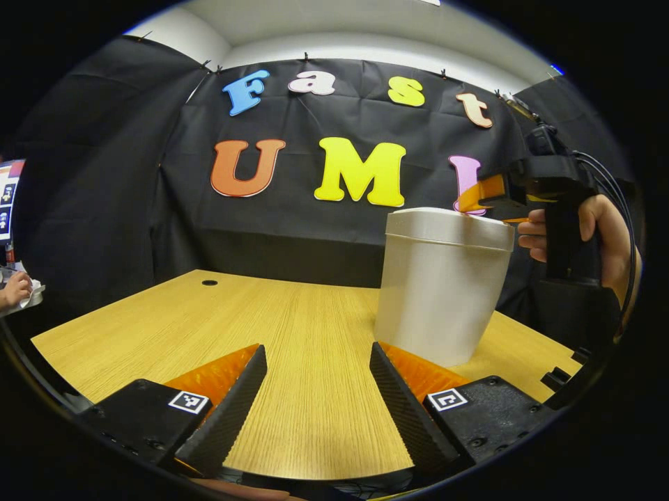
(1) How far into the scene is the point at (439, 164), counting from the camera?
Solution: 0.795 meters.
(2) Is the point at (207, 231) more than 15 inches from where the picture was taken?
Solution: Yes.
